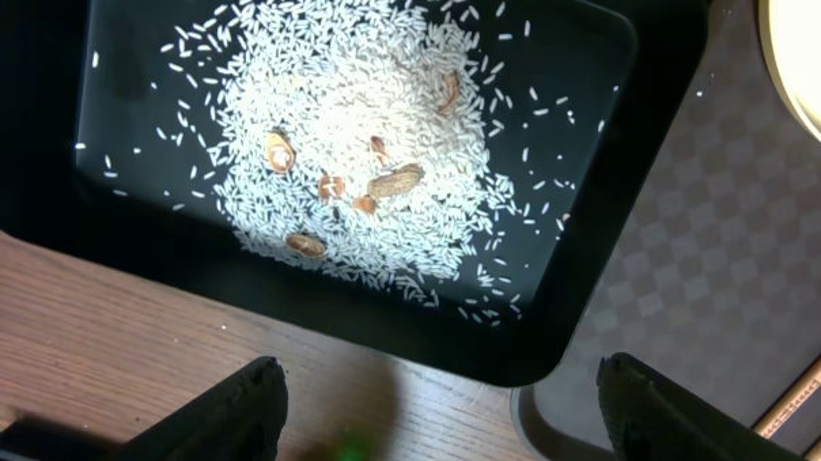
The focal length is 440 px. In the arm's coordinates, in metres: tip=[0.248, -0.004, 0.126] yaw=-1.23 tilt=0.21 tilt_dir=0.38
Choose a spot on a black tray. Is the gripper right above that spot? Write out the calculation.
Black tray: at (627, 40)
Going straight down, the gripper lands at: (438, 225)
Error right in the picture ≈ 0.085 m
Error up in the picture ≈ 0.089 m
Picture right, in the arm's axes = (cos(yaw), sin(yaw)) = (cos(-1.23), sin(-1.23)) = (0.334, -0.942)
Picture up, in the arm's axes = (-sin(yaw), cos(yaw)) = (0.942, 0.334)
Move = error right × picture right + error up × picture up = 0.085 × (0.334, -0.942) + 0.089 × (0.942, 0.334) = (0.112, -0.050) m
New position = tip + move = (0.248, -0.004) + (0.112, -0.050) = (0.360, -0.054) m
Length of the move = √(0.112² + (-0.050)²) = 0.123 m
Lined up (within 0.02 m)? 0.123 ≥ 0.02, so no
